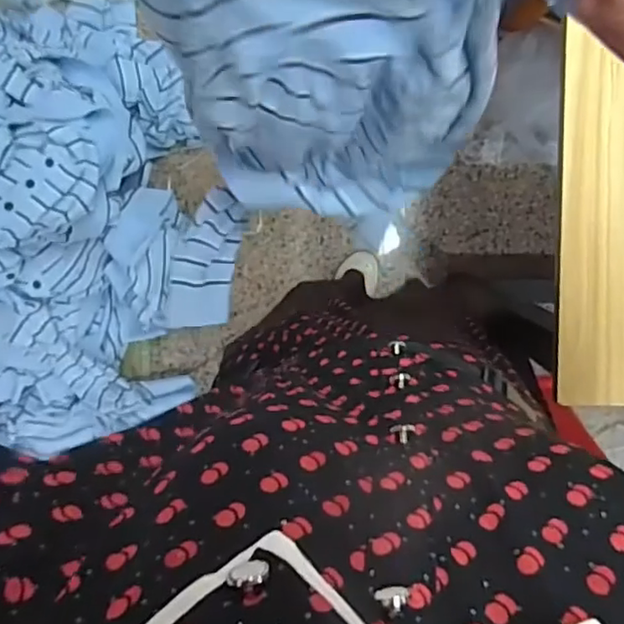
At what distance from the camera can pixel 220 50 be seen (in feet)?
1.421

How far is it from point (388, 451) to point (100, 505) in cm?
12.2

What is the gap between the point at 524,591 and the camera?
0.209m

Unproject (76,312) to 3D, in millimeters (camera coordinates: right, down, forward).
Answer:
(-461, -7, 1202)

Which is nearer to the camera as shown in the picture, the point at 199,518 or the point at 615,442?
the point at 199,518

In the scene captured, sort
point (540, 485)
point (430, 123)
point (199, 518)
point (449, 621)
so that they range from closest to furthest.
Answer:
point (449, 621), point (199, 518), point (540, 485), point (430, 123)

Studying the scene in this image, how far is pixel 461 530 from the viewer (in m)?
0.231

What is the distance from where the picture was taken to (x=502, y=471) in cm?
25.5

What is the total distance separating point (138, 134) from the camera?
1203mm

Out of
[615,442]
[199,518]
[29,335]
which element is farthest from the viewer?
[615,442]

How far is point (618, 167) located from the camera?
0.555 metres

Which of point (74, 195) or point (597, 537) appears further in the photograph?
point (74, 195)

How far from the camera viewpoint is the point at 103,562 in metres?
0.219

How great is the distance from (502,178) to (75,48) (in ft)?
3.065

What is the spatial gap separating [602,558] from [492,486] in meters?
0.045

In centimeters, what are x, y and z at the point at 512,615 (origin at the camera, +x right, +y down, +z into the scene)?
(6.5, 9.6, 20.3)

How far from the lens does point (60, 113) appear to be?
1.048 m

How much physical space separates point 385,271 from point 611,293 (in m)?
0.748

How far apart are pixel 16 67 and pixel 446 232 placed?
901 millimetres

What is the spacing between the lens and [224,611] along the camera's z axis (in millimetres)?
181

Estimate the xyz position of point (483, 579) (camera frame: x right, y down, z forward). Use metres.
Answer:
(0.059, 0.089, 0.214)

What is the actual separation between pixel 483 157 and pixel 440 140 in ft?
2.370
